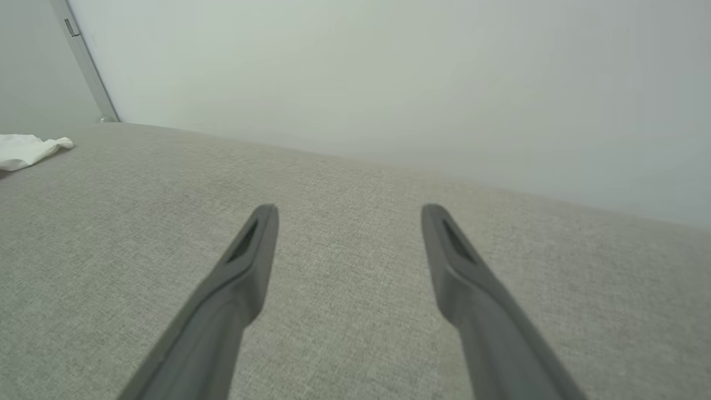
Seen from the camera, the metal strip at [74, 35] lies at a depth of seventy-five centimetres.
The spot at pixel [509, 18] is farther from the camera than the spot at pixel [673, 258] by sixteen centimetres.
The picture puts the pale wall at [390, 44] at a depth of forty-seven centimetres.
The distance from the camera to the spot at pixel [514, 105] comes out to forty-four centimetres.
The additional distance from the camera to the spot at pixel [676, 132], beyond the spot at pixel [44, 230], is ten centimetres.
